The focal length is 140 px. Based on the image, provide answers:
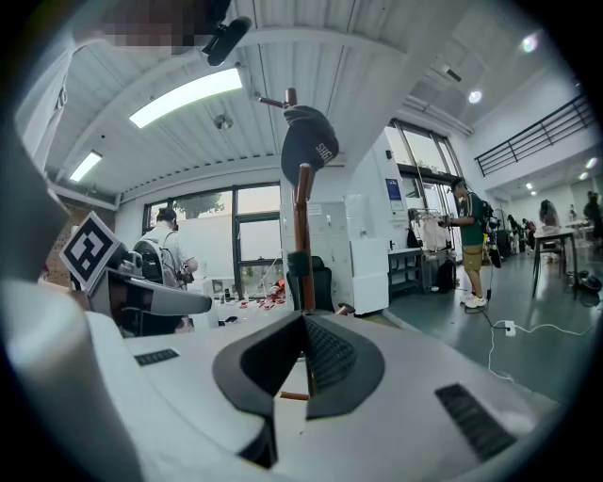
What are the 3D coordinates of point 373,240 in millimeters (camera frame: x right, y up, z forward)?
(1002, -51, 1895)

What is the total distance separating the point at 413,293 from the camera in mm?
2027

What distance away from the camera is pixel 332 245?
1879 millimetres

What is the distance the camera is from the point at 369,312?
175.6cm

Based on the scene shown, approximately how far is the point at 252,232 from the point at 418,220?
3.33 meters

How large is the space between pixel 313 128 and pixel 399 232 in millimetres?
2797

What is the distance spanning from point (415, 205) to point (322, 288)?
2864mm

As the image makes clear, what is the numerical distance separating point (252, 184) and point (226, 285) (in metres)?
2.05

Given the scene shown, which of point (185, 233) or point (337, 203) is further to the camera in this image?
point (185, 233)

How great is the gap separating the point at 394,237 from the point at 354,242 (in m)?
1.10

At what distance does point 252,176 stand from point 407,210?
3160 mm

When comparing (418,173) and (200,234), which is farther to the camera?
(418,173)

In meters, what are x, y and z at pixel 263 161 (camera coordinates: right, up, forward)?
(-0.715, 1.375, 2.370)

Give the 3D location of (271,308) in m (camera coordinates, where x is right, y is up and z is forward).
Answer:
(-0.439, -1.018, 1.881)

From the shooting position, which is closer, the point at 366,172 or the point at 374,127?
the point at 374,127

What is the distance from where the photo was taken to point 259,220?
104.76 inches

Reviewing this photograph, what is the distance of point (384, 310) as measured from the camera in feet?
5.71

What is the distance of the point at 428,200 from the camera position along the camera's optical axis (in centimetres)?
288.1

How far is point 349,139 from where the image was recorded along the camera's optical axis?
2022mm

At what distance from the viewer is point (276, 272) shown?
2572 mm

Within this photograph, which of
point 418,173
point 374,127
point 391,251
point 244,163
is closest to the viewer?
point 374,127

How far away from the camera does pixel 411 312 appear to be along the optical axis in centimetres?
147.6

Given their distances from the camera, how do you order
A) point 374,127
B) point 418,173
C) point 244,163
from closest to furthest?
point 374,127 → point 244,163 → point 418,173
